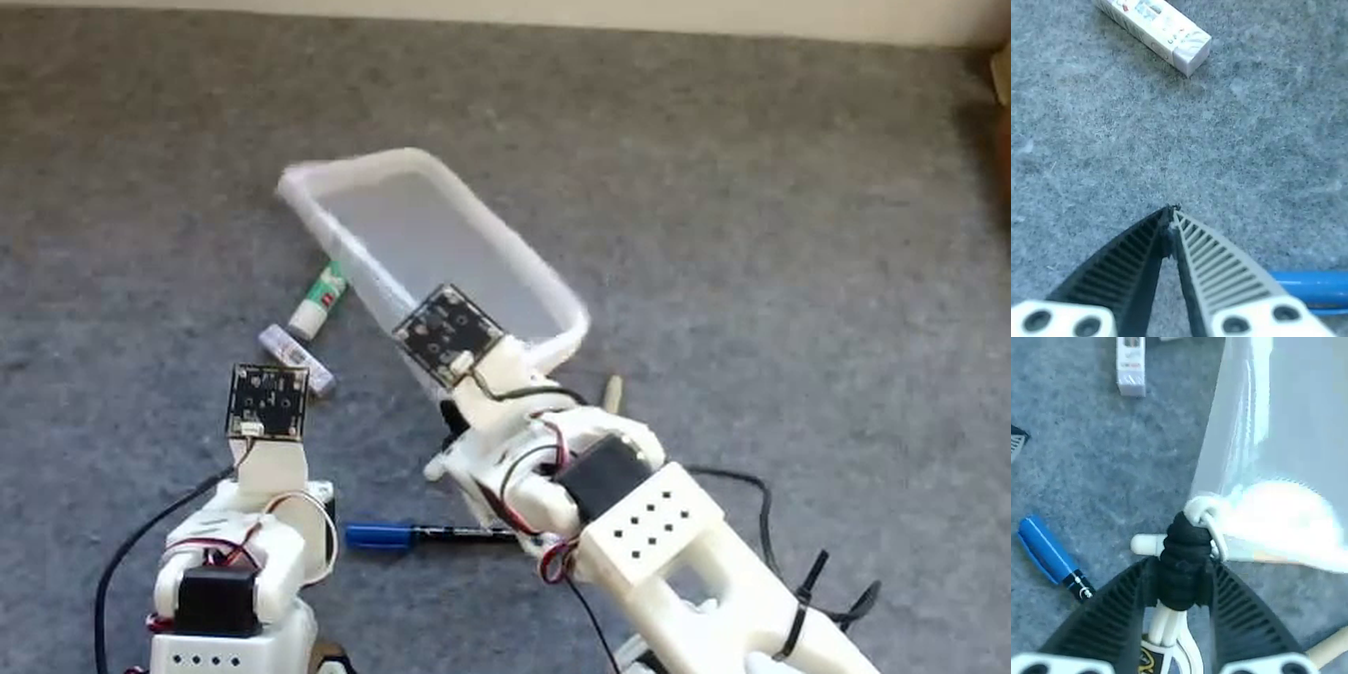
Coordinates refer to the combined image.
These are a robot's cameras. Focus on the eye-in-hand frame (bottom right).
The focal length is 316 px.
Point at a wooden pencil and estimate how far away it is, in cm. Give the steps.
Location: (1334, 642)
Opposite edges: (1334, 634), (1345, 651)
Apparent size = sqrt((1345 - 1334)**2 + (651 - 634)**2) = 20 px
True size ~ 1.3 cm
Distance from the camera = focal length * true size / apparent size = 316 * 1.3 / 20 = 20.5 cm
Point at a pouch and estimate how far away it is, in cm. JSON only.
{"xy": [1306, 442], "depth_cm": 20.7}
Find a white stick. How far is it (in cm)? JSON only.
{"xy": [1146, 543], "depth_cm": 18.2}
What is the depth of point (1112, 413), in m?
0.200
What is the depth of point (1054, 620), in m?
0.179
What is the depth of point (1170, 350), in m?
0.210
